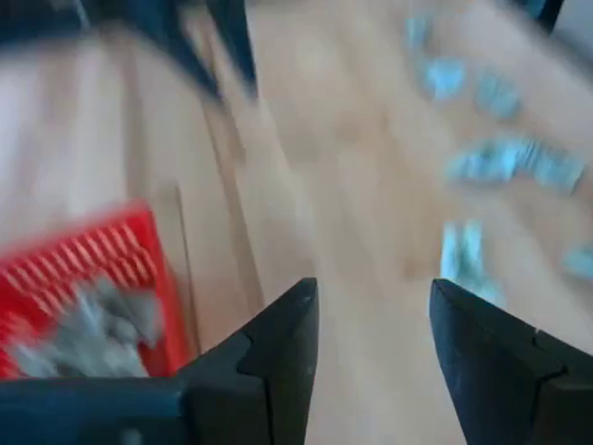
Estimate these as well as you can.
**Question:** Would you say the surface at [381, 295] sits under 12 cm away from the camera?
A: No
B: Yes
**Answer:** A

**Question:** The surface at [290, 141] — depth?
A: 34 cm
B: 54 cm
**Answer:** A

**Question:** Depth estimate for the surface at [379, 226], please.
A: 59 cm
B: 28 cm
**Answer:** B

